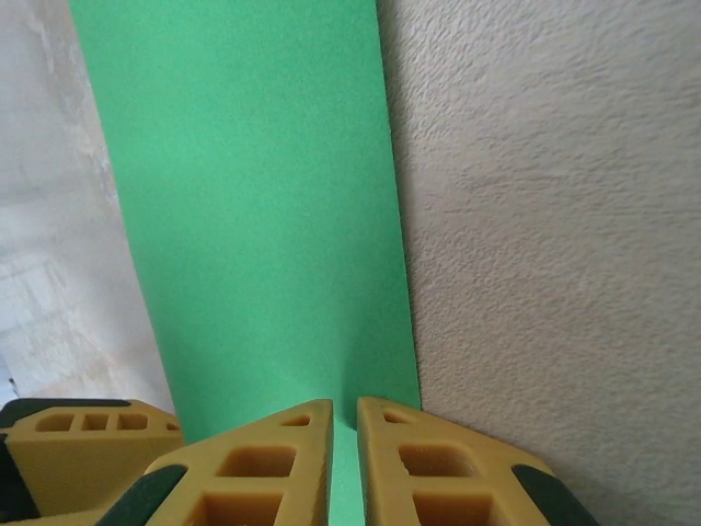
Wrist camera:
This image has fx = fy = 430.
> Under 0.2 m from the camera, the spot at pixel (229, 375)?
Yep.
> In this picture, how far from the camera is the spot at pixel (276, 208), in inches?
3.4 in.
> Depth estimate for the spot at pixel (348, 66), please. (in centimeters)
6.5 cm.
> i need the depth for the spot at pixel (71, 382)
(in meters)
0.305 m.
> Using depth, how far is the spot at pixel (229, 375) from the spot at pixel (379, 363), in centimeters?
6.1 cm.
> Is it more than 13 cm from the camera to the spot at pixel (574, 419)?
Nope.
